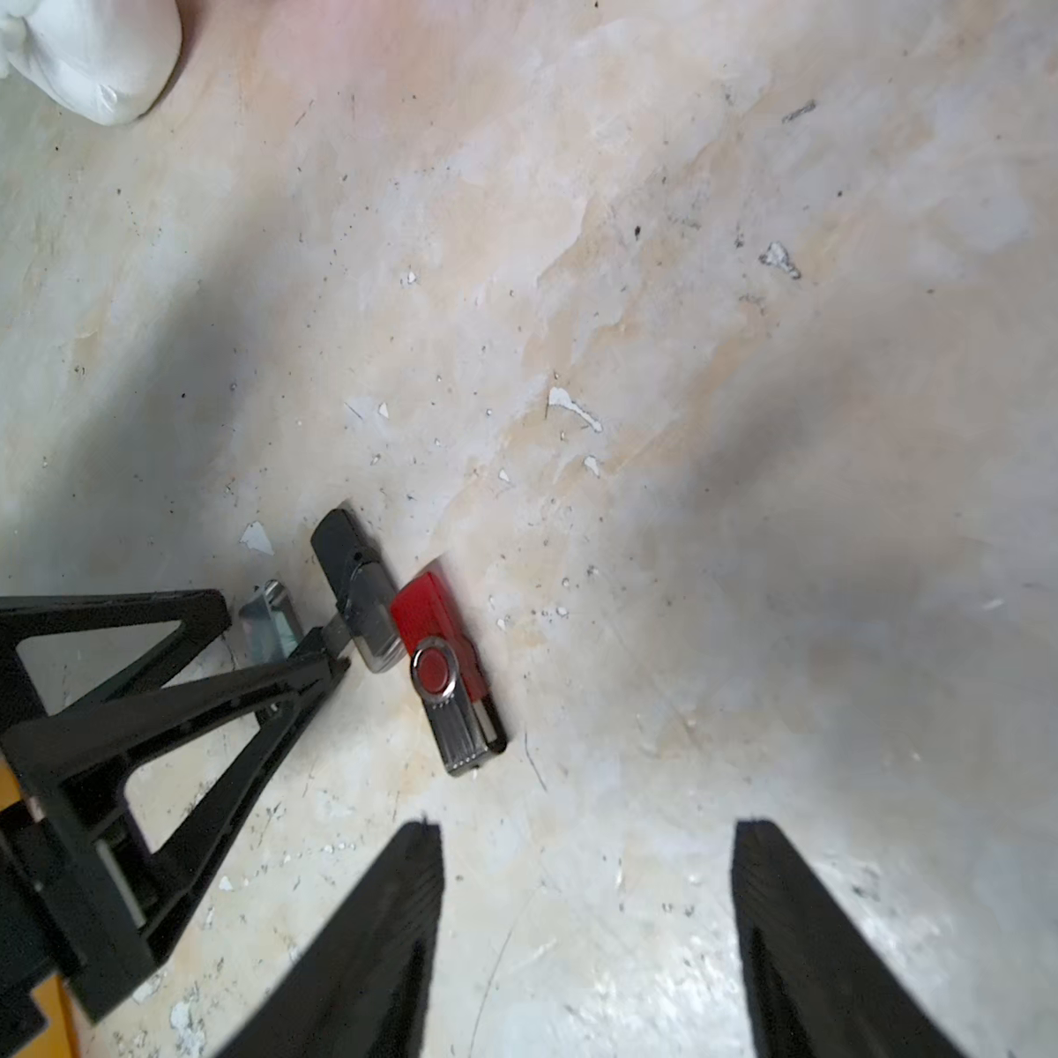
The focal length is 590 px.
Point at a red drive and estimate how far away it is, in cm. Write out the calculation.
Position in the image: (450, 681)
Edges: (411, 581), (481, 763)
Size in pixels = sqrt((481 - 411)^2 + (763 - 581)^2) = 195 px
Actual size: about 5.5 cm
Depth = focal length * actual size / size in pixels = 590 * 5.5 / 195 = 16.6 cm
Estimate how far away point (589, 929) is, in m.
0.16
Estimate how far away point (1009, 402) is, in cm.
12.2
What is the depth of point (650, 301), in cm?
16.2
